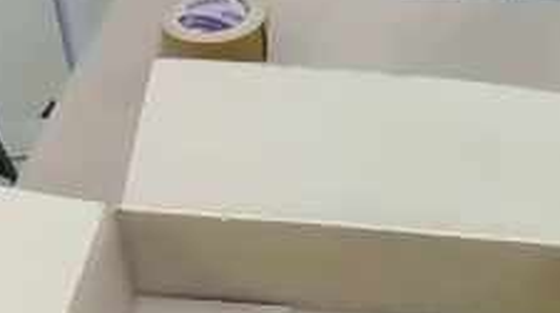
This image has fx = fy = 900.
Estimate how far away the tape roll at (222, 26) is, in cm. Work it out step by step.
True span ≈ 10.4 cm
Opposite edges: (163, 26), (267, 26)
Span in the image = 267 − 163 = 104 px
Distance from the camera = focal length × true span / span in the image = 900 × 10.4 / 104 = 90.0 cm
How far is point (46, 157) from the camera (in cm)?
80.4
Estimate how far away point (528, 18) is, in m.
0.959
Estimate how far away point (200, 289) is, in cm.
68.9
